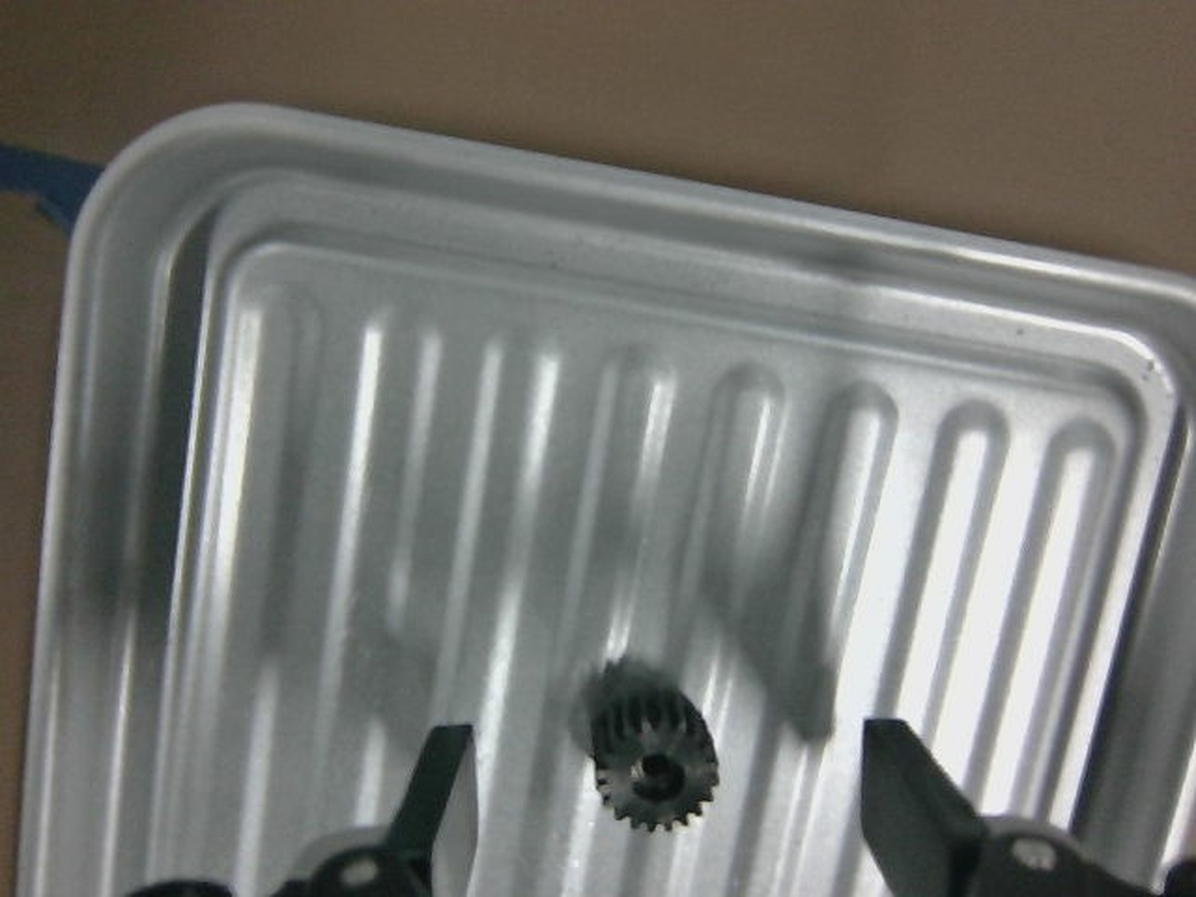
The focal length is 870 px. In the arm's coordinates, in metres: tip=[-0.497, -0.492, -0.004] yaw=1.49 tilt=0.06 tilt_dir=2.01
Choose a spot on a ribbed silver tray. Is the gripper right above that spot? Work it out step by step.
Ribbed silver tray: pixel (438, 425)
Where the gripper would land: (665, 761)
Offset right in the image ≈ -0.039 m
Offset up in the image ≈ 0.063 m
Image right, in the arm's axes = (cos(yaw), sin(yaw)) = (cos(1.49), sin(1.49)) = (0.081, 0.997)
Image up, in the arm's axes = (-sin(yaw), cos(yaw)) = (-0.997, 0.081)
Move = offset right × image right + offset up × image up = -0.039 × (0.081, 0.997) + 0.063 × (-0.997, 0.081) = (-0.066, -0.034) m
Goal = tip + move = (-0.497, -0.492) + (-0.066, -0.034) = (-0.563, -0.526) m
Length of the move = √((-0.066)² + (-0.034)²) = 0.074 m
Lined up (within 0.02 m)? 0.074 ≥ 0.02, so no
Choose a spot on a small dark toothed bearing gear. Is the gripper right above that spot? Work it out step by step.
Small dark toothed bearing gear: pixel (654, 746)
Where the gripper would land: (665, 761)
Offset right in the image ≈ -0.004 m
Offset up in the image ≈ 0.007 m
Image right, in the arm's axes = (cos(yaw), sin(yaw)) = (cos(1.49), sin(1.49)) = (0.081, 0.997)
Image up, in the arm's axes = (-sin(yaw), cos(yaw)) = (-0.997, 0.081)
Move = offset right × image right + offset up × image up = -0.004 × (0.081, 0.997) + 0.007 × (-0.997, 0.081) = (-0.007, -0.003) m
Goal = tip + move = (-0.497, -0.492) + (-0.007, -0.003) = (-0.504, -0.495) m
Length of the move = √((-0.007)² + (-0.003)²) = 0.008 m
Lined up (within 0.02 m)? 0.008 < 0.02, so yes
